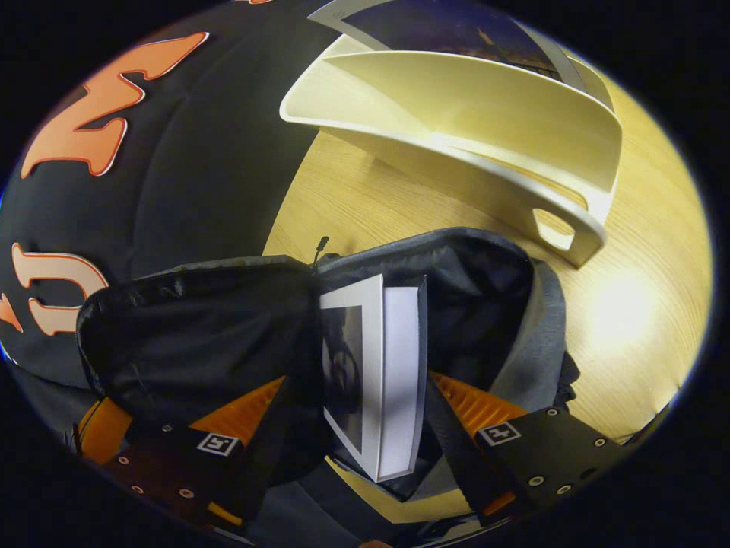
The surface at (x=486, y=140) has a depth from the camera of 20.9 centimetres.
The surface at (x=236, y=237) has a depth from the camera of 48.7 centimetres.
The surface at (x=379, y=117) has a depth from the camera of 19.5 centimetres.
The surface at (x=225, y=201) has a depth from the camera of 43.5 centimetres.
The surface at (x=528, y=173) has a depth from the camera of 18.4 centimetres.
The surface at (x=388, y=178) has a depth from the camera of 32.1 centimetres.
